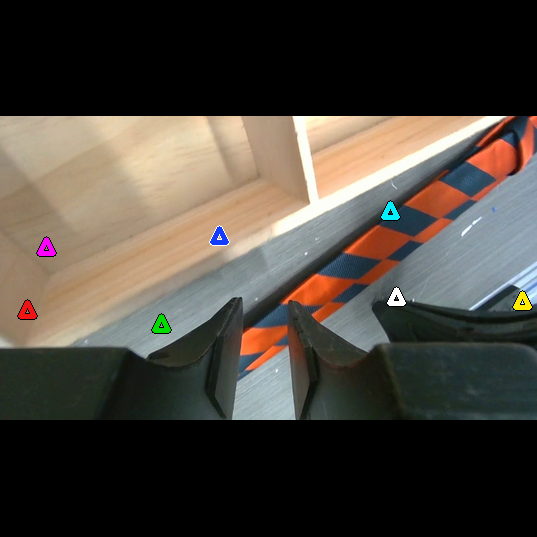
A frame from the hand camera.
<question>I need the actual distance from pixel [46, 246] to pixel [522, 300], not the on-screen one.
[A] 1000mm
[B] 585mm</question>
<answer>B</answer>
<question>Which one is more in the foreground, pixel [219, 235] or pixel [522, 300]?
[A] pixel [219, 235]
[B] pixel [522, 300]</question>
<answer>A</answer>
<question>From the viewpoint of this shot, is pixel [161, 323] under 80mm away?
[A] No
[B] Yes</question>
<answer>A</answer>
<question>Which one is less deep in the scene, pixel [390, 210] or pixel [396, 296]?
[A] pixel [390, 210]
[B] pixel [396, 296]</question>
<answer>A</answer>
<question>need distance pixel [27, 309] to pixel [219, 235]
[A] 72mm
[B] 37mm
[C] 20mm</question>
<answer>A</answer>
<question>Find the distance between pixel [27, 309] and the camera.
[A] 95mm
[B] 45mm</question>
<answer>A</answer>
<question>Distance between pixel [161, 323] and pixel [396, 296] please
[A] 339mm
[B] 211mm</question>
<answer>B</answer>
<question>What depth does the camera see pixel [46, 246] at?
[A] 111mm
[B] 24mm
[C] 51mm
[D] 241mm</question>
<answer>A</answer>
